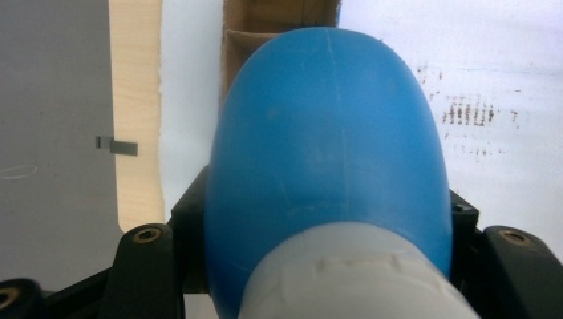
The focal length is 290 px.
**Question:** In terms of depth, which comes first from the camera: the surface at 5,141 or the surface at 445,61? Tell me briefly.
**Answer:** The surface at 445,61.

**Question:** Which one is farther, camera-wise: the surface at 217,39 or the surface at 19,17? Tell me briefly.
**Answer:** Looks like the surface at 19,17.

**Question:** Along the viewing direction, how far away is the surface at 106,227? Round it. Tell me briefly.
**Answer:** It's 118 cm away.

